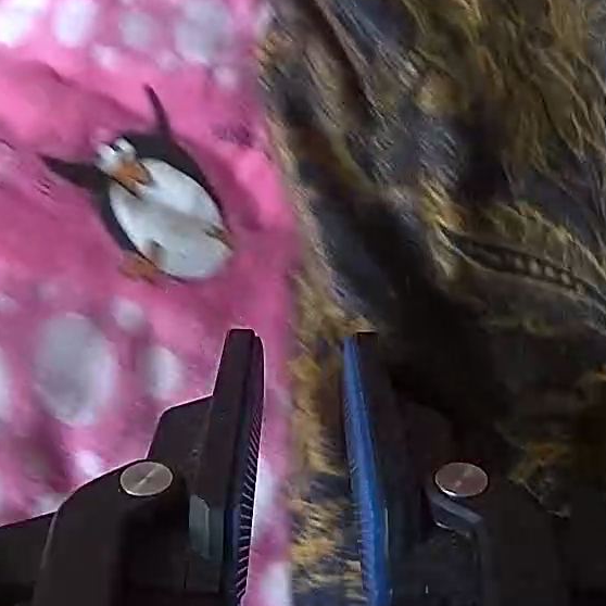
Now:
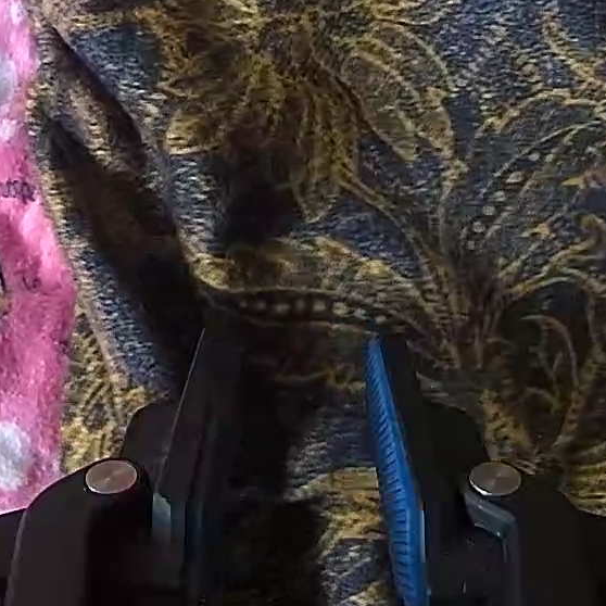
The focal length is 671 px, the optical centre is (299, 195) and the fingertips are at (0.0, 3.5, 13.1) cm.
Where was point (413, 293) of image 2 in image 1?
[591, 259]
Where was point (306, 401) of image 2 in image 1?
[508, 342]
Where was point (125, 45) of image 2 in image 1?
[384, 13]
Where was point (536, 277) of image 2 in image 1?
out of view
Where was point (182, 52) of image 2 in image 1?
[431, 29]
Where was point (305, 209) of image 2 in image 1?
[510, 180]
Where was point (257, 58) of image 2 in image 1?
[479, 49]
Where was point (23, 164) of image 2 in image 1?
[245, 111]
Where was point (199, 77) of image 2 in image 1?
[448, 52]
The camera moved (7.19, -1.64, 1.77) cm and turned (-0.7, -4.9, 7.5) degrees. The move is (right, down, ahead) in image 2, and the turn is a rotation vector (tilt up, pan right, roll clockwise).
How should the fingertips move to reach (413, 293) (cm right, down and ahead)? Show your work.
In image 1: (591, 259)
Lens distortion: too large to triangulate
Depth ≈ 14.6 cm
Right of the camera = (x - centre x) × depth / focal length = (413 - 299) × 14.6 / 671 = 2.5 cm
Down from the camera = (y - centre y) × depth / focal length = (293 - 195) × 14.6 / 671 = 2.1 cm
Offset = (right, down, depth) - fingertips = (2.5, 2.1, 14.6) - (0.0, 3.5, 13.1) = (2.5, -1.4, 1.5) cm
If I closed now, would that point be between the fingertips? no
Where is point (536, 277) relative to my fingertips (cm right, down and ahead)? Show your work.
In image 1: out of view, so can't triangulate
Depth ≈ 15.1 cm
Right of the camera ≈ 5.6 cm
Down from the camera ≈ 1.9 cm
Offset = (right, down, depth) - fingertips = (5.6, 1.9, 15.1) - (0.0, 3.5, 13.1) = (5.6, -1.6, 2.0) cm
If I closed now, would that point be between the fingertips? no
